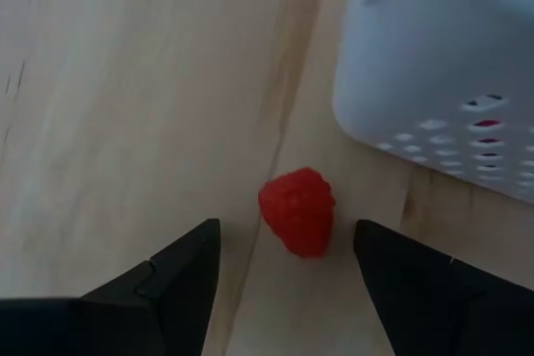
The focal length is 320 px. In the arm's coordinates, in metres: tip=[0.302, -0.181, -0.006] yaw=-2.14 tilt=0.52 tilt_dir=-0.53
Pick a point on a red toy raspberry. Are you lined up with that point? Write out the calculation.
Red toy raspberry: pixel (297, 211)
Spot straight below the gripper: (289, 237)
Error right in the image ≈ 0.002 m
Error up in the image ≈ 0.008 m
Image right, in the arm's axes = (cos(yaw), sin(yaw)) = (cos(-2.14), sin(-2.14)) = (-0.539, -0.842)
Image up, in the arm's axes = (-sin(yaw), cos(yaw)) = (0.842, -0.539)
Move = error right * image right + error up * image up = 0.002 * (-0.539, -0.842) + 0.008 * (0.842, -0.539) = (0.006, -0.006) m
Goal = tip + move = (0.302, -0.181) + (0.006, -0.006) = (0.308, -0.187) m
Length of the move = sqrt(0.006^2 + (-0.006)^2) = 0.008 m
Lined up (within 0.02 m)? 0.008 < 0.02, so yes
